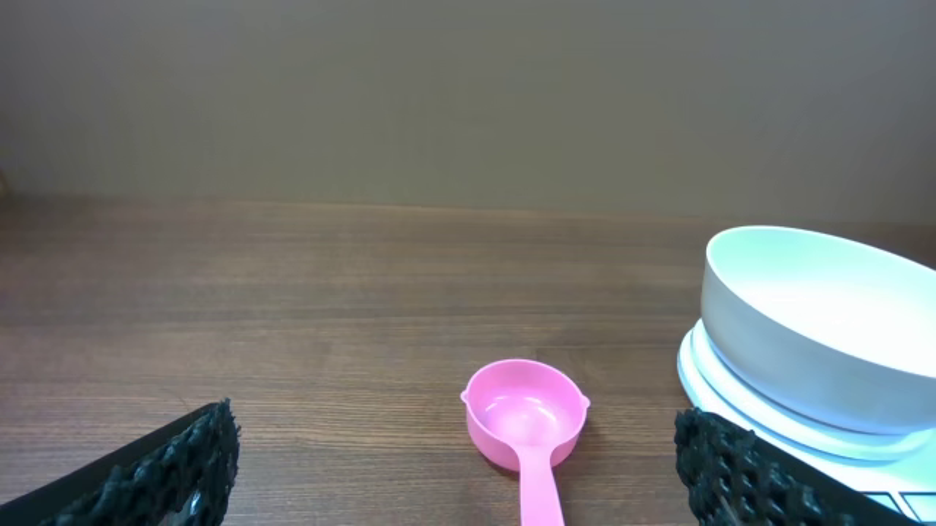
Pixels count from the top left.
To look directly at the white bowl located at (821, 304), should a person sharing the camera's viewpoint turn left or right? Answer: right
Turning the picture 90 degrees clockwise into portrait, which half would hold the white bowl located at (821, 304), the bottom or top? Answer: bottom
